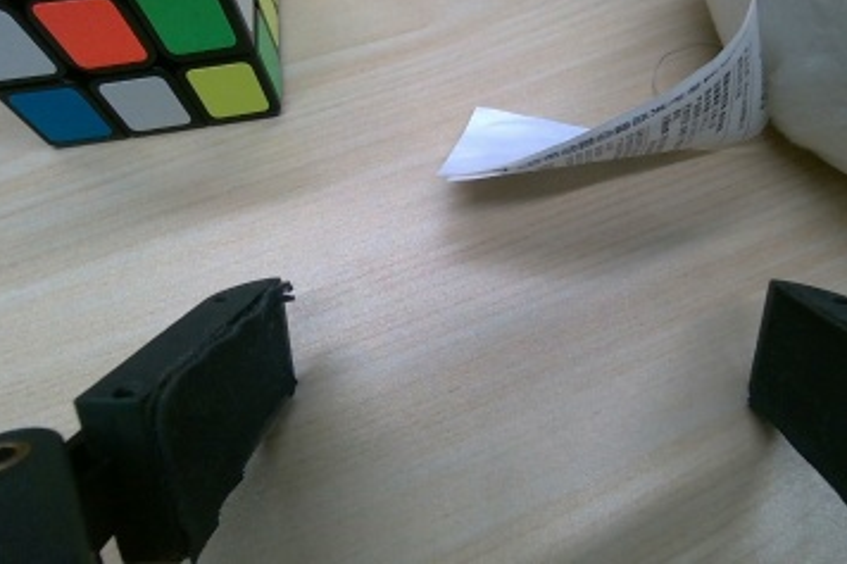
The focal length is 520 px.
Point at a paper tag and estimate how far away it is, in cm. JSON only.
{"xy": [707, 115], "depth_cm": 10.8}
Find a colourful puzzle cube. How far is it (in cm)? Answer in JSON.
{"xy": [108, 65], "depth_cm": 10.8}
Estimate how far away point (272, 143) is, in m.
0.127
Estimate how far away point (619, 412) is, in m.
0.098
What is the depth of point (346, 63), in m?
0.140
